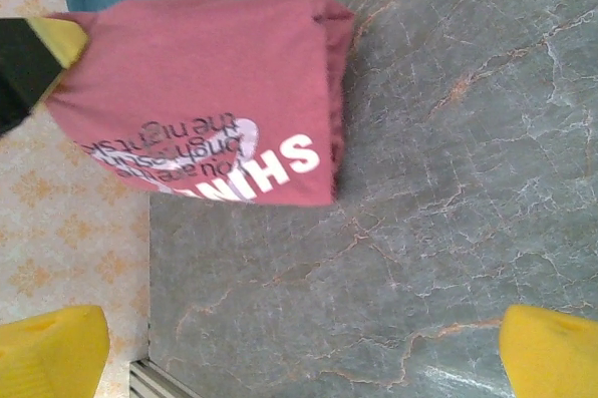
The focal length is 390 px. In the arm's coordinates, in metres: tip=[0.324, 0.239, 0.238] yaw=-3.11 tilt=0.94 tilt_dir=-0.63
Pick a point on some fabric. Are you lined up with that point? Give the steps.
Fabric: pixel (199, 98)
Spot straight below the gripper: (560, 247)
Offset right in the picture ≈ -0.193 m
Offset up in the picture ≈ 0.105 m
Picture right, in the arm's axes = (cos(yaw), sin(yaw)) = (cos(-3.11), sin(-3.11)) = (-1.000, -0.032)
Picture up, in the arm's axes = (-sin(yaw), cos(yaw)) = (0.032, -1.000)
Move = offset right * picture right + offset up * picture up = -0.193 * (-1.000, -0.032) + 0.105 * (0.032, -1.000) = (0.196, -0.099) m
Target = tip + move = (0.324, 0.239) + (0.196, -0.099) = (0.520, 0.140) m
Length of the move = sqrt(0.196^2 + (-0.099)^2) = 0.220 m
Lined up (within 0.02 m)? 0.220 >= 0.02, so no
